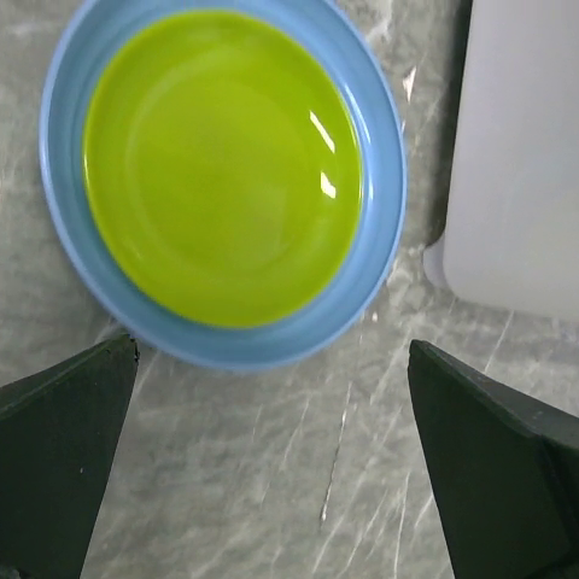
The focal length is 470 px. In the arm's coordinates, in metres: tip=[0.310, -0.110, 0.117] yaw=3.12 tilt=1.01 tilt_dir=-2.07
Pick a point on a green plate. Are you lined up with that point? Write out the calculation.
Green plate: at (223, 163)
Where the gripper would land if lowered straight down: (169, 324)
Offset right in the picture: about 0.029 m
Offset up in the picture: about 0.080 m
Picture right, in the arm's axes = (cos(yaw), sin(yaw)) = (cos(3.12), sin(3.12)) = (-1.000, 0.022)
Picture up, in the arm's axes = (-sin(yaw), cos(yaw)) = (-0.022, -1.000)
Move = offset right * picture right + offset up * picture up = 0.029 * (-1.000, 0.022) + 0.080 * (-0.022, -1.000) = (-0.031, -0.079) m
New position = tip + move = (0.310, -0.110) + (-0.031, -0.079) = (0.279, -0.189) m
Distance to move = sqrt((-0.031)^2 + (-0.079)^2) = 0.085 m
Lined up (within 0.02 m)? 0.085 >= 0.02, so no
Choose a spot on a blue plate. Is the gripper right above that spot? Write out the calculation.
Blue plate: at (103, 24)
Where the gripper would land if lowered straight down: (169, 324)
Offset right in the picture: about -0.033 m
Offset up in the picture: about 0.125 m
Picture right, in the arm's axes = (cos(yaw), sin(yaw)) = (cos(3.12), sin(3.12)) = (-1.000, 0.022)
Picture up, in the arm's axes = (-sin(yaw), cos(yaw)) = (-0.022, -1.000)
Move = offset right * picture right + offset up * picture up = -0.033 * (-1.000, 0.022) + 0.125 * (-0.022, -1.000) = (0.030, -0.126) m
New position = tip + move = (0.310, -0.110) + (0.030, -0.126) = (0.340, -0.236) m
Distance to move = sqrt(0.030^2 + (-0.126)^2) = 0.130 m
Lined up (within 0.02 m)? 0.130 >= 0.02, so no
